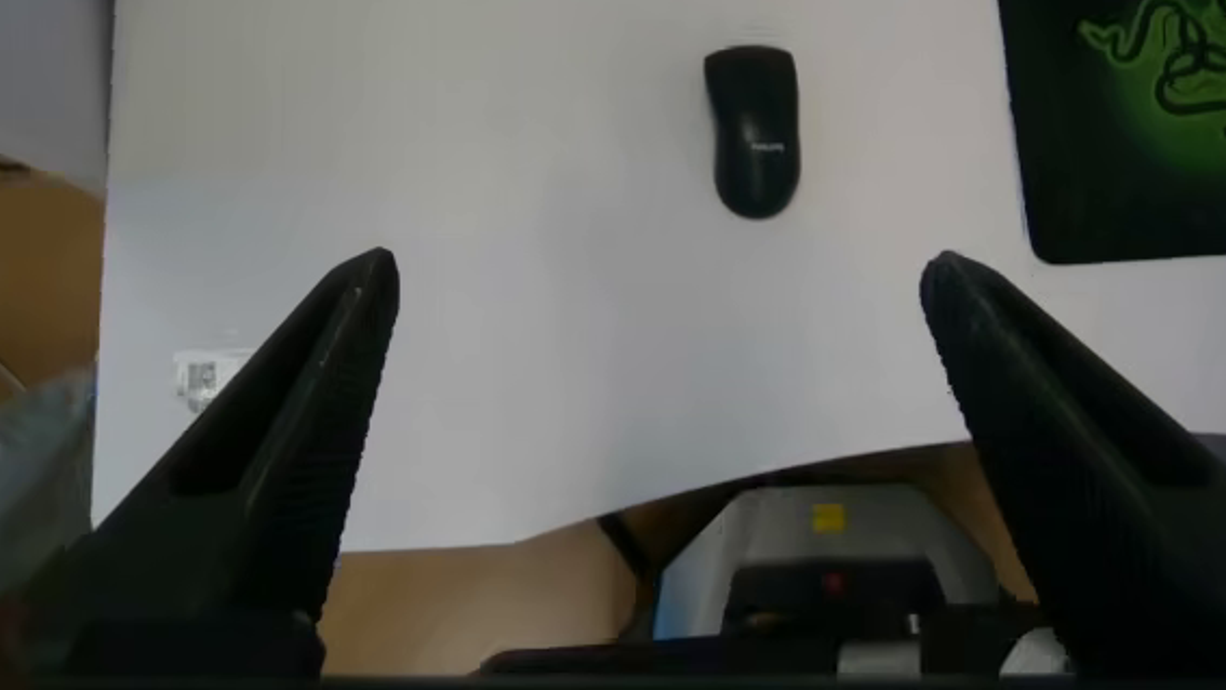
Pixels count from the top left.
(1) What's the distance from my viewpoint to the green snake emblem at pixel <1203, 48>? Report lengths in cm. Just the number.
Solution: 49.0
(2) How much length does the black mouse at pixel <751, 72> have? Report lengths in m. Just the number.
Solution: 0.109
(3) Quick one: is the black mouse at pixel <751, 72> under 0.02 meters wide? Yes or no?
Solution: no
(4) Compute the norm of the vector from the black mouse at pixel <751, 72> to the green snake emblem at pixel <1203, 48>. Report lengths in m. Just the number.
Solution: 0.339
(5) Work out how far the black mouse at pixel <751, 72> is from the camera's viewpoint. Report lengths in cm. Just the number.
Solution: 43.7
